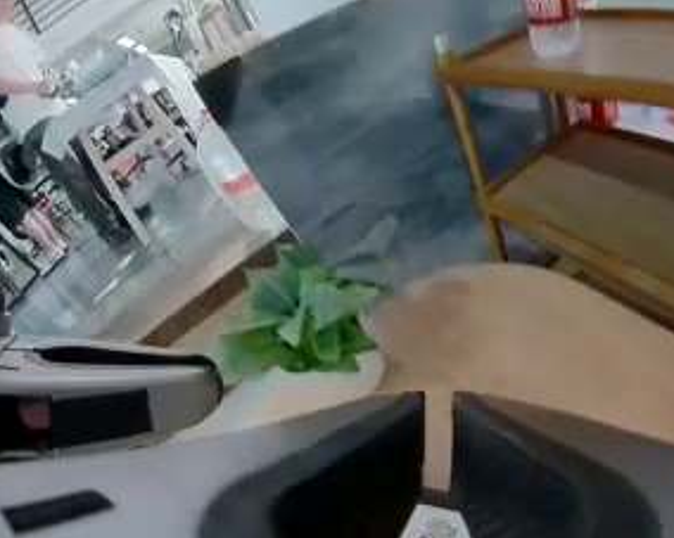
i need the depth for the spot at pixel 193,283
60 in.

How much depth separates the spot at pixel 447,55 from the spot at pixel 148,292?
49 in.

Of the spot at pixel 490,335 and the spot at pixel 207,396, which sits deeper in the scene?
The spot at pixel 490,335.

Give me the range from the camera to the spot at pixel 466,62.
15 in.

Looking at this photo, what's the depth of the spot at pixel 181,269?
65 in.

